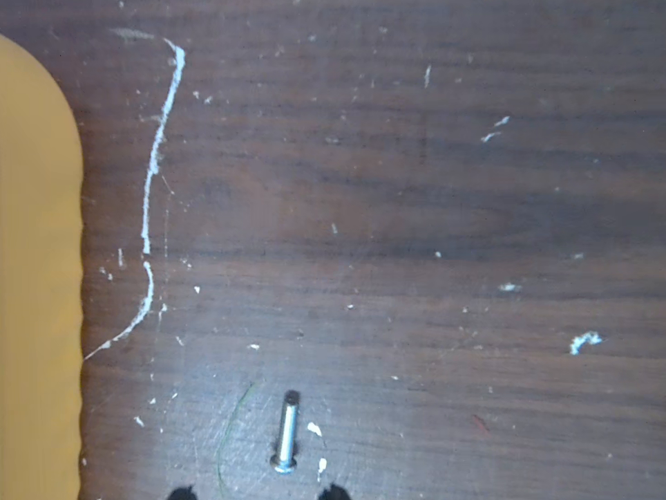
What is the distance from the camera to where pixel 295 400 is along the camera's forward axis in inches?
6.57

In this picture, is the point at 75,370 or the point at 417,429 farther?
the point at 417,429

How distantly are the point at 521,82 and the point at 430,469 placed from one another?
4.84 inches

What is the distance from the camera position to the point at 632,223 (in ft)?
0.539

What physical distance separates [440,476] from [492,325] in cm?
5.3

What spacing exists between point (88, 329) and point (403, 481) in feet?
0.413

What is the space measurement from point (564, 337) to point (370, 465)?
0.076m

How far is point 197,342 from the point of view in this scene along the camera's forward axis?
16.3 centimetres

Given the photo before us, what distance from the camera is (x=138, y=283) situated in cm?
16.0

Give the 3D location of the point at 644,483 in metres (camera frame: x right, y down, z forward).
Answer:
(0.100, 0.072, 0.174)

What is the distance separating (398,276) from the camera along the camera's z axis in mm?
163

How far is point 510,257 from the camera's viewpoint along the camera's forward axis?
0.164 m

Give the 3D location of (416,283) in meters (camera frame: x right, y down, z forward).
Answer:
(0.026, 0.011, 0.164)

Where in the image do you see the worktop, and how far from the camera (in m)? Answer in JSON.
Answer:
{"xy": [519, 173], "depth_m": 0.161}

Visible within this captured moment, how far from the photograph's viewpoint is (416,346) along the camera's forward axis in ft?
0.545

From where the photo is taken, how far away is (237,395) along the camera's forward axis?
0.545 ft

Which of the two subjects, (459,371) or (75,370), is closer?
(75,370)
